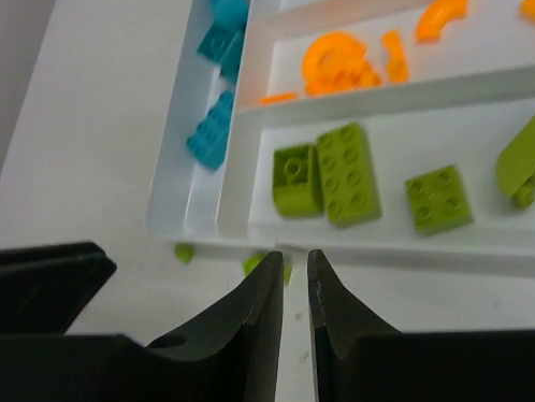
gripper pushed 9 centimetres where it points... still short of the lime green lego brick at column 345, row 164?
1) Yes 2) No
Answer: 1
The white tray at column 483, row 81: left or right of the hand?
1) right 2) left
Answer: 1
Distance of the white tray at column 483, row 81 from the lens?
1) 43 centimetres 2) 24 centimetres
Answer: 2
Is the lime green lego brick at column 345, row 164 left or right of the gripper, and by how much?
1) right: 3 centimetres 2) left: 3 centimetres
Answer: 1
